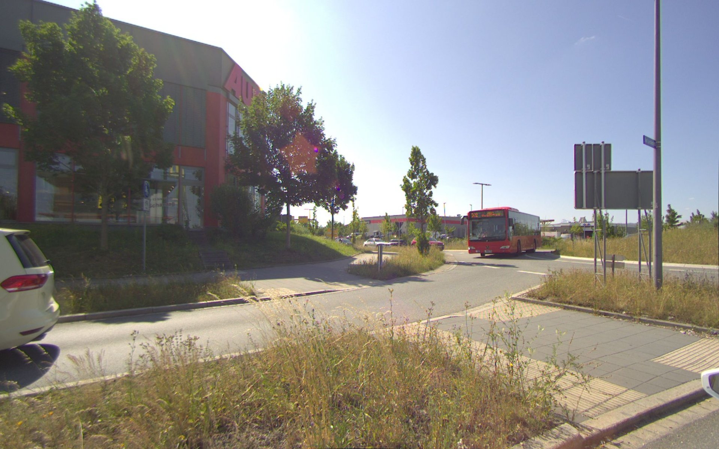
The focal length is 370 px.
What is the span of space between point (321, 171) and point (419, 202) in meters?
5.95

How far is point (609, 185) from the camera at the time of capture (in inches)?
353

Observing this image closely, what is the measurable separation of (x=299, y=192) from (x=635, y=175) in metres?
12.8

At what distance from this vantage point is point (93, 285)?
182 inches

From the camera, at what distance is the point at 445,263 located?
54.4ft

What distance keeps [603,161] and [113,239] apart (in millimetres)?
17982

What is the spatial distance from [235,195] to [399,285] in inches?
519

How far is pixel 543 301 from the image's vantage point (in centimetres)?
750

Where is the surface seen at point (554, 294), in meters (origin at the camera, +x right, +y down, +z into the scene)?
(3.96, 1.34, 7.62)

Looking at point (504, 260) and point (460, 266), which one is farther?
point (504, 260)

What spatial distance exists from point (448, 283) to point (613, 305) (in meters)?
4.49

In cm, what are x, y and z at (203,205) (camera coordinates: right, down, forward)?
(-953, -122, 2209)

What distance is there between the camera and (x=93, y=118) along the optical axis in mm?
12754

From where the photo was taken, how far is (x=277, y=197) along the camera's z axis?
1924 cm

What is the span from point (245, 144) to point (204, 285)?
9.92 metres

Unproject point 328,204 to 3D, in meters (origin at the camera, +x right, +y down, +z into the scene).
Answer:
(-2.90, -1.91, 32.21)

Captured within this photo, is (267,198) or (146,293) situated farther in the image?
(267,198)

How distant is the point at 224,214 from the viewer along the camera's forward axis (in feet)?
66.5

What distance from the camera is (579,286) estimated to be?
8.16 meters

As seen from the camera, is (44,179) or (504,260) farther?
(44,179)

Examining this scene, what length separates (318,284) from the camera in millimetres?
10760

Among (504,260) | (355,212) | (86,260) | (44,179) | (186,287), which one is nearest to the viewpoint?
(86,260)

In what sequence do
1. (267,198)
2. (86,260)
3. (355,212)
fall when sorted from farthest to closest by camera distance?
1. (267,198)
2. (355,212)
3. (86,260)
